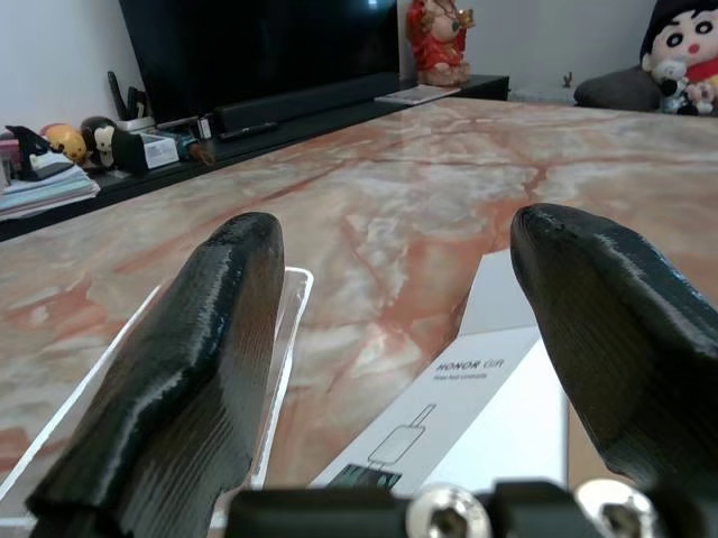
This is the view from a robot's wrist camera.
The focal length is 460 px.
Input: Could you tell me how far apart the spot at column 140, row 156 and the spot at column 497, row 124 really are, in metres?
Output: 0.858 metres
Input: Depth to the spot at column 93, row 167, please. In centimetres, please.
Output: 123.1 centimetres
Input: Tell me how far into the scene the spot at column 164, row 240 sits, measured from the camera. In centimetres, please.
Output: 42.2 centimetres
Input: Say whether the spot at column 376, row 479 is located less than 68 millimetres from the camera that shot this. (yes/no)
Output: No
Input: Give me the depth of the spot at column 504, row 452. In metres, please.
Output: 0.151 metres
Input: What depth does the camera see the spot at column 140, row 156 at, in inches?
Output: 44.0 inches
